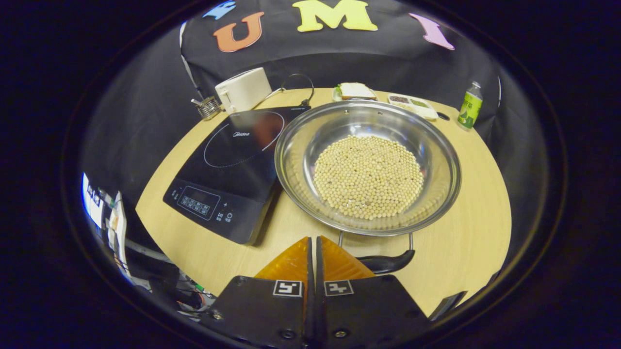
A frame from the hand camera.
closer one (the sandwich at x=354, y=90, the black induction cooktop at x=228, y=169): The black induction cooktop.
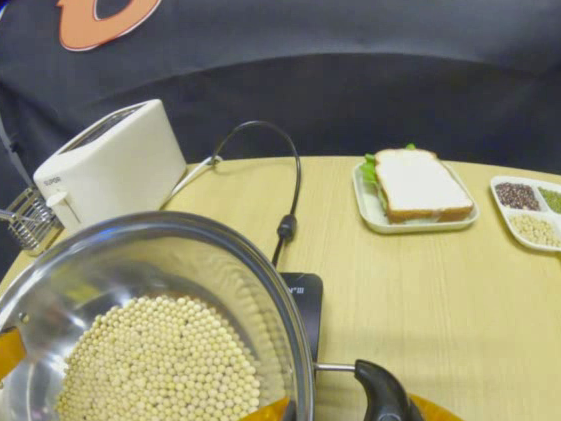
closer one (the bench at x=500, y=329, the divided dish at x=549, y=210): The bench.
